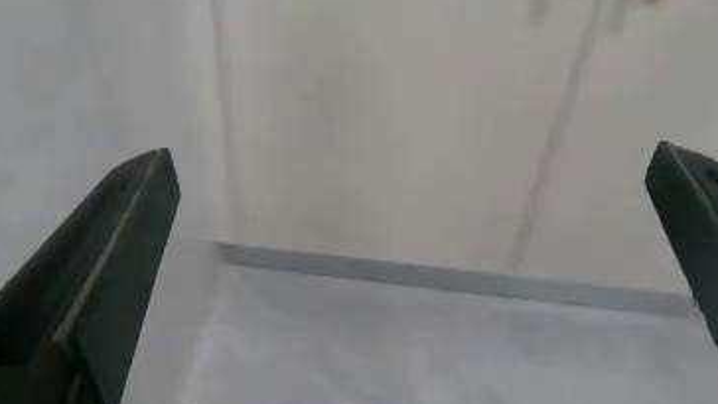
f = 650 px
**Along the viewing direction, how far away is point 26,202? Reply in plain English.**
Seen from the camera, point 26,202 lies at a depth of 433 millimetres.

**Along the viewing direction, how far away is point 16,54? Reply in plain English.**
Seen from the camera, point 16,54 lies at a depth of 406 millimetres.

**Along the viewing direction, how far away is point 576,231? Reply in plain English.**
Seen from the camera, point 576,231 lies at a depth of 872 millimetres.

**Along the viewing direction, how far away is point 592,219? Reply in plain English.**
Seen from the camera, point 592,219 lies at a depth of 855 millimetres.

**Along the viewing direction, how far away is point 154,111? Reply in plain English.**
Seen from the camera, point 154,111 lies at a depth of 643 millimetres.

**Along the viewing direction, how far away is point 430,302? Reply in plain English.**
Seen from the camera, point 430,302 lies at a depth of 1032 millimetres.

